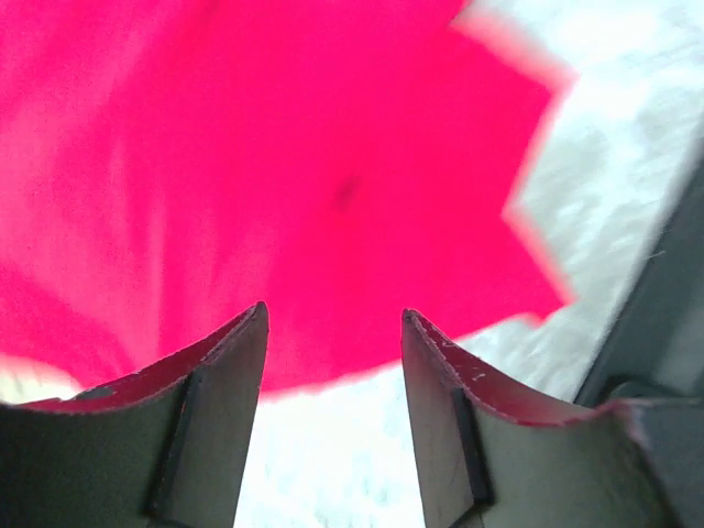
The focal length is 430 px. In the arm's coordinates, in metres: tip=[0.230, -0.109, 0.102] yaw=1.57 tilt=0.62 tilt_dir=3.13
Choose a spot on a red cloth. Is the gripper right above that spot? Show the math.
Red cloth: at (314, 158)
Where the gripper would land: (339, 253)
Gap right in the picture ≈ -0.014 m
Gap up in the picture ≈ 0.052 m
Picture right, in the arm's axes = (cos(yaw), sin(yaw)) = (cos(1.57), sin(1.57)) = (0.001, 1.000)
Picture up, in the arm's axes = (-sin(yaw), cos(yaw)) = (-1.000, 0.001)
Move = gap right × picture right + gap up × picture up = -0.014 × (0.001, 1.000) + 0.052 × (-1.000, 0.001) = (-0.052, -0.014) m
New position = tip + move = (0.230, -0.109) + (-0.052, -0.014) = (0.178, -0.123) m
Length of the move = √((-0.052)² + (-0.014)²) = 0.054 m
Lined up (within 0.02 m)? 0.054 ≥ 0.02, so no
